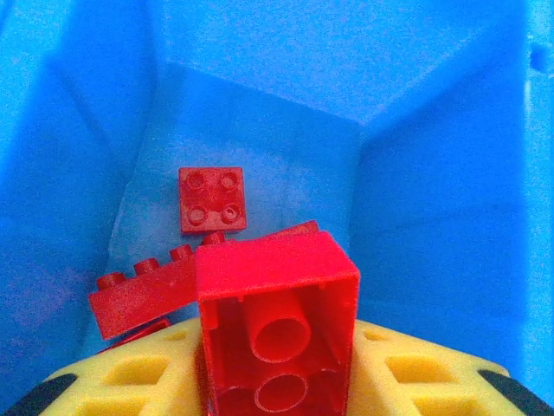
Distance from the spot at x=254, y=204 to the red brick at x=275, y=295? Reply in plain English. As the crow flies, the red brick at x=275, y=295 to the spot at x=254, y=204 is 12.3 centimetres.
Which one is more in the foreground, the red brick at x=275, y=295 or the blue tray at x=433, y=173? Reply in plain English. Looking at the red brick at x=275, y=295 and the blue tray at x=433, y=173, the camera sits closer to the red brick.
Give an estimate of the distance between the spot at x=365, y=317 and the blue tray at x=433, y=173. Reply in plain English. The distance from the spot at x=365, y=317 to the blue tray at x=433, y=173 is 7.7 centimetres.
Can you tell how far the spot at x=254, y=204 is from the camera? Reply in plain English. The spot at x=254, y=204 appears at a camera distance of 19.0 centimetres.
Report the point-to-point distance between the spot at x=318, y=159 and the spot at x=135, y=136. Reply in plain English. The direct distance between the spot at x=318, y=159 and the spot at x=135, y=136 works out to 10.3 centimetres.
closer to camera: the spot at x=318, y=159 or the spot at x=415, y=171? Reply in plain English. In the depth comparison of the spot at x=318, y=159 and the spot at x=415, y=171, the closer one is the spot at x=415, y=171.
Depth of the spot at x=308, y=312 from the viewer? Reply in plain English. From where the picture was taken, the spot at x=308, y=312 is about 7.4 centimetres away.
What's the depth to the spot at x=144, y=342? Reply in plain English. From the viewpoint of this photo, the spot at x=144, y=342 is 7.5 centimetres away.
